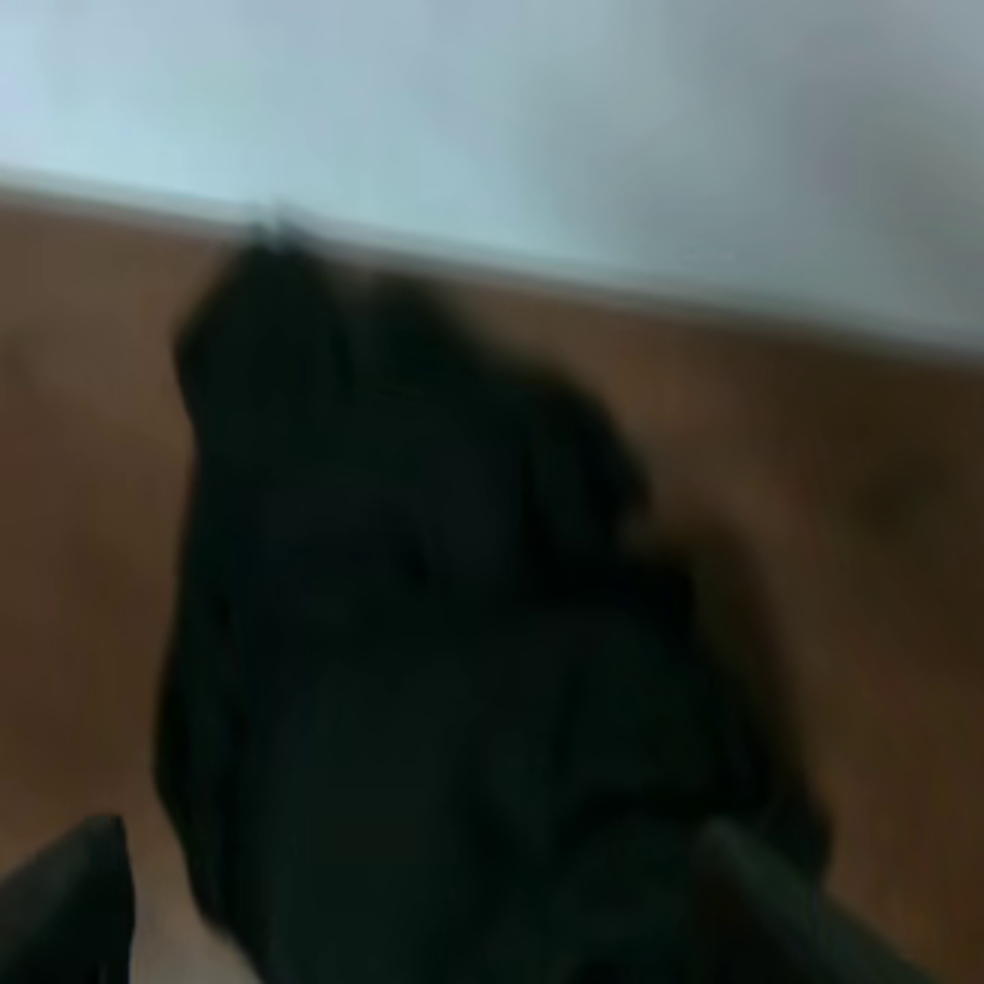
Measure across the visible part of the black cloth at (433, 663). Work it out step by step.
Physical size: about 24.3 cm
Edge pixels: (169, 663), (709, 663)
Size in the image = 709 - 169 = 540 px
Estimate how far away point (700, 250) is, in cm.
45.6
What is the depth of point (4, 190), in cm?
56.0
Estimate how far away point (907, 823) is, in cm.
40.3
